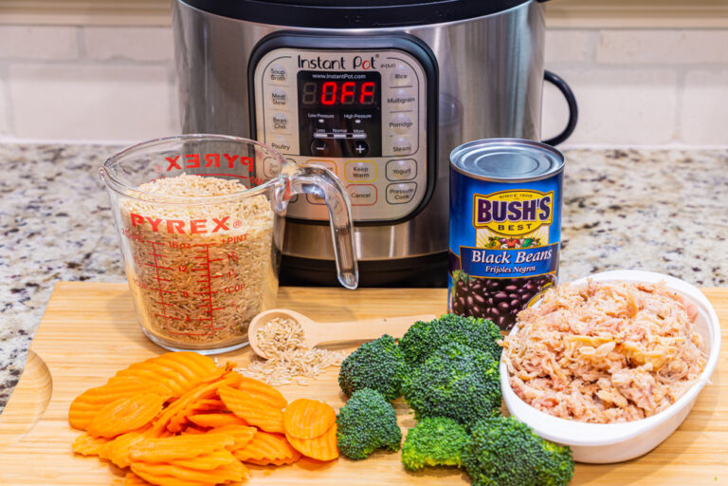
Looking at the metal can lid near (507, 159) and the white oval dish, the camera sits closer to the white oval dish.
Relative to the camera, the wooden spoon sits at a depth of 35.2 inches.
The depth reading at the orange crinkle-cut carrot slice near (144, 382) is 32.5 inches.
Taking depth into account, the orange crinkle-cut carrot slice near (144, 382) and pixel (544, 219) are 10.4 inches apart.
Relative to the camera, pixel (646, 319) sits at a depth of 31.6 inches.
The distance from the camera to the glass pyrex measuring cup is 33.3 inches.
